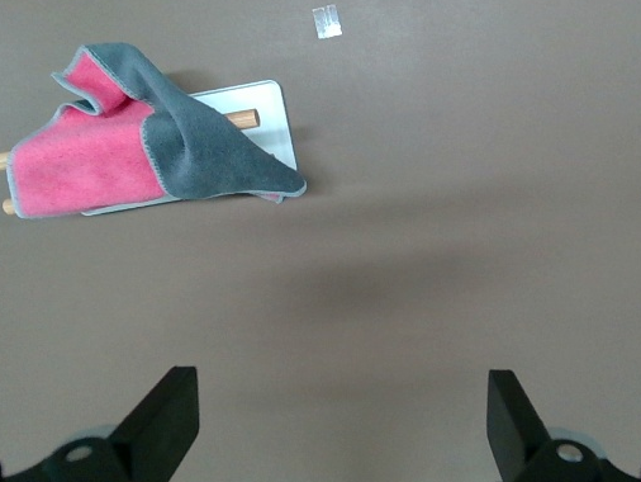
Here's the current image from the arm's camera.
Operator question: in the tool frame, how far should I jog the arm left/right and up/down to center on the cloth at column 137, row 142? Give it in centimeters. left 17.1 centimeters / up 8.1 centimeters
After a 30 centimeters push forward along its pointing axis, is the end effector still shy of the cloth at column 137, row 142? no
